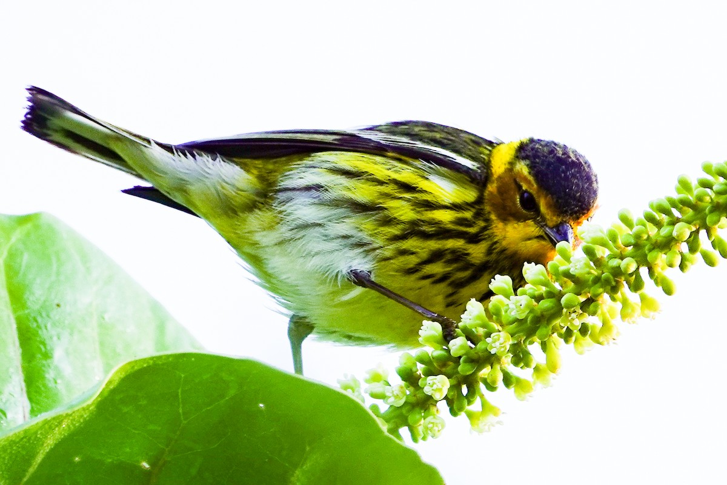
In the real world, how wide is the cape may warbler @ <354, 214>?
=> The cape may warbler @ <354, 214>: about 2.0 inches.
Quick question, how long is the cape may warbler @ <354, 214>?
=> I make the cape may warbler @ <354, 214> about 4.4 inches.
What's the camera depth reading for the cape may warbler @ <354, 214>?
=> Around 10.0 inches.
